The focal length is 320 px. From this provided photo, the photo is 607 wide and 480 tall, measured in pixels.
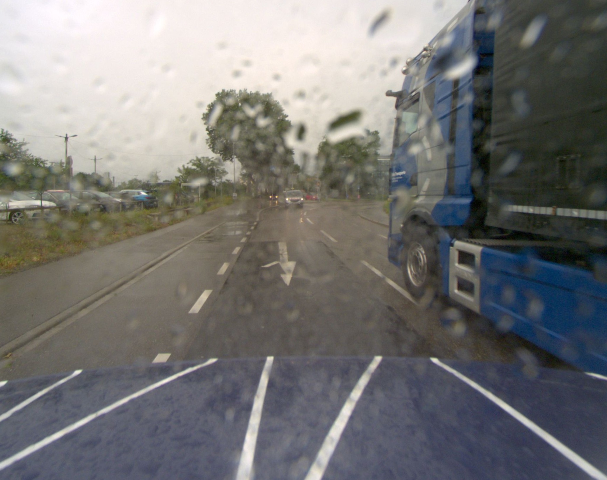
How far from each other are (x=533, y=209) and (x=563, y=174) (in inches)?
26.8

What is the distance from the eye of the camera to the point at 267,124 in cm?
6435

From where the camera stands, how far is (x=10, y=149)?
842 centimetres

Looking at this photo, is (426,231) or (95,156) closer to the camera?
(426,231)

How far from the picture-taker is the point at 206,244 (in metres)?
10.5

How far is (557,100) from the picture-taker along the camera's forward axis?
7.59 feet

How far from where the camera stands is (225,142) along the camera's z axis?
68739 mm

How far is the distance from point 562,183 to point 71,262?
28.2ft

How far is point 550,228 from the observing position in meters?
2.48

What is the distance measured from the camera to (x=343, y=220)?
56.1 ft

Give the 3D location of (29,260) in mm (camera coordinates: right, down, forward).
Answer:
(-6046, 470, 6544)

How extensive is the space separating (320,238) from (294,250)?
7.39 ft

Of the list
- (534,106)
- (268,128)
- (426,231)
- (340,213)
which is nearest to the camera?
(534,106)

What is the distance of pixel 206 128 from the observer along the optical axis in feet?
214

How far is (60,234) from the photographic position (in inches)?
330

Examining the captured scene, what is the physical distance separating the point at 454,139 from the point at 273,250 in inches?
257

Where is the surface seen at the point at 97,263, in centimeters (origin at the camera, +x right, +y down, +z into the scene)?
(-477, 56, 704)

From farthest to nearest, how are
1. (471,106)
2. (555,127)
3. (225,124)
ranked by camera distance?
1. (225,124)
2. (471,106)
3. (555,127)

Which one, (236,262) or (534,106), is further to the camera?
(236,262)

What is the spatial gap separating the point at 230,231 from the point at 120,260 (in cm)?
698

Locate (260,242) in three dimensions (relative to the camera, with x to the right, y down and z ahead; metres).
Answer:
(-1.54, 0.06, 10.88)

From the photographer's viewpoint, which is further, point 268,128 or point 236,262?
point 268,128

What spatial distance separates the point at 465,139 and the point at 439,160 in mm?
541
